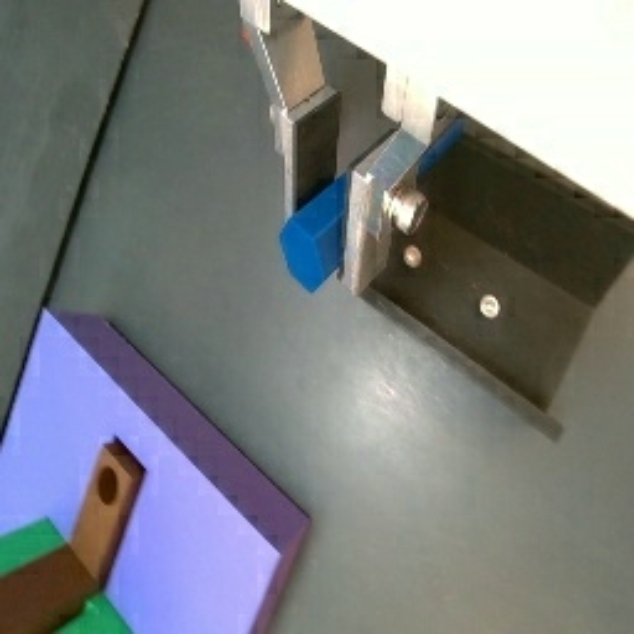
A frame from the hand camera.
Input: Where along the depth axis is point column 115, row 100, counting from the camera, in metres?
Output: 0.36
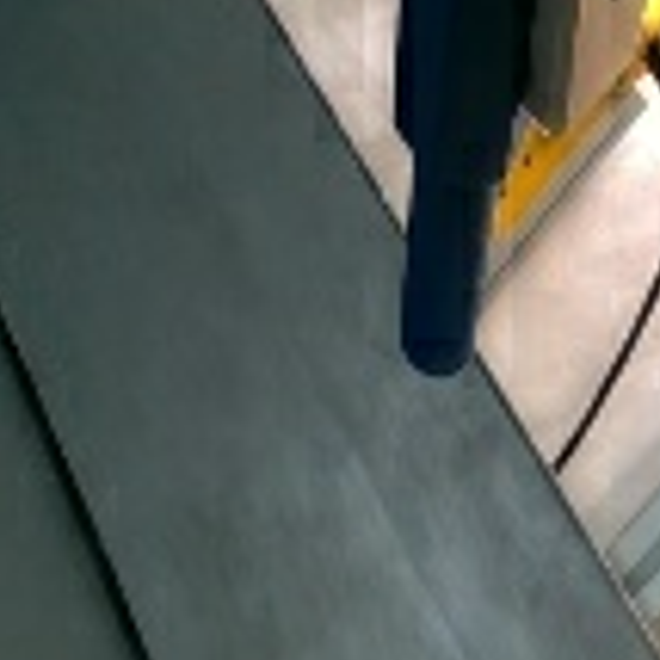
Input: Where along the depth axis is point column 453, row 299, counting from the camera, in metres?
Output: 0.17
